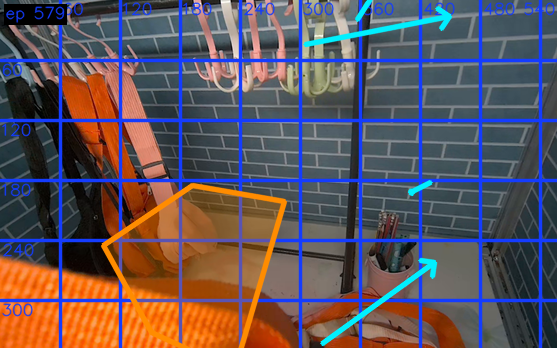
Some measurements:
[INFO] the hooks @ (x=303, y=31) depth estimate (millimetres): 385
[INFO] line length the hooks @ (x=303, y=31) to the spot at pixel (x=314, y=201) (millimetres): 566
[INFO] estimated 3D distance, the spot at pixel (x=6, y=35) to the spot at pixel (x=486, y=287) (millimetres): 1063
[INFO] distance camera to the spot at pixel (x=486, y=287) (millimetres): 623
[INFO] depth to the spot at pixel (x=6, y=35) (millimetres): 531
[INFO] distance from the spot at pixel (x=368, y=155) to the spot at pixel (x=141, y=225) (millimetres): 552
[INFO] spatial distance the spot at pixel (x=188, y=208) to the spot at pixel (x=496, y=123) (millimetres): 676
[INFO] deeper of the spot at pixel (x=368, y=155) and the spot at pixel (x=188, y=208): spot at pixel (x=368, y=155)
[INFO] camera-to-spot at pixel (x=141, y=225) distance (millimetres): 583
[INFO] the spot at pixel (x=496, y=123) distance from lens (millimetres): 594
